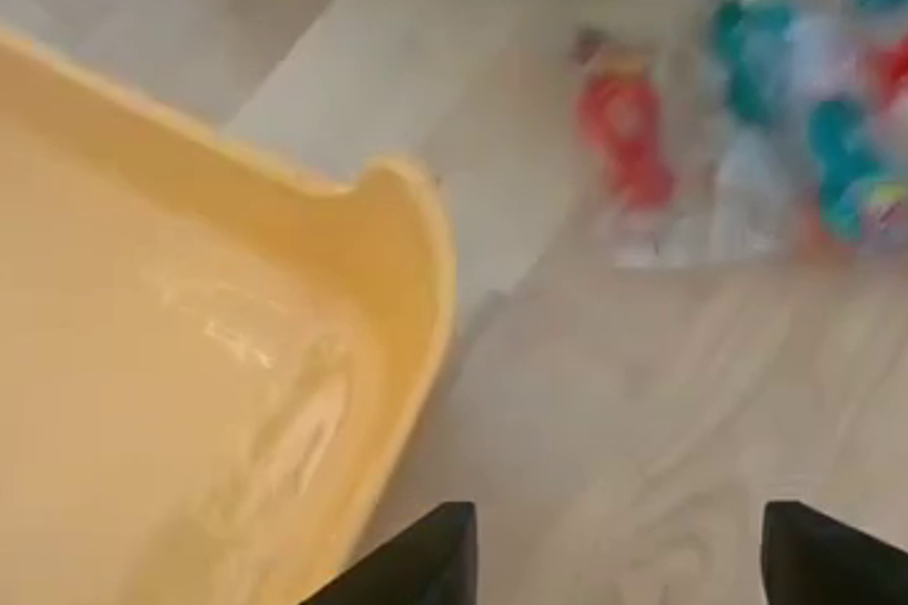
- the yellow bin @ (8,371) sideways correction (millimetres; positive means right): -147
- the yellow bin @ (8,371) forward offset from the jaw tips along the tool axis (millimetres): 100
